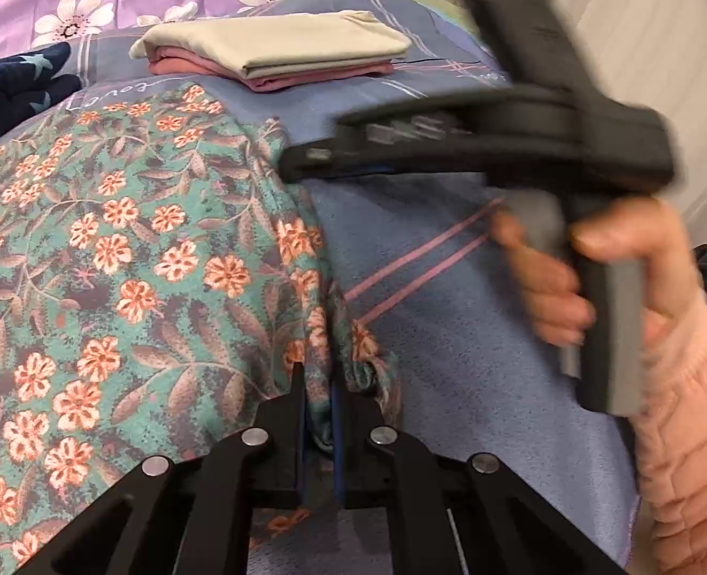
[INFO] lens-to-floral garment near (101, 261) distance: 11.3 centimeters
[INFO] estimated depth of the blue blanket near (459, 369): 14.7 centimeters
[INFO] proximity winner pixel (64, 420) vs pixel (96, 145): Pixel (64, 420)
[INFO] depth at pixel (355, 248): 16.2 centimeters
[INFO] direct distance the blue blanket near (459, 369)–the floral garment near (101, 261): 17.1 centimeters
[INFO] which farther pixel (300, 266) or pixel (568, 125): Pixel (300, 266)
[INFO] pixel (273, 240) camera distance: 13.7 centimeters
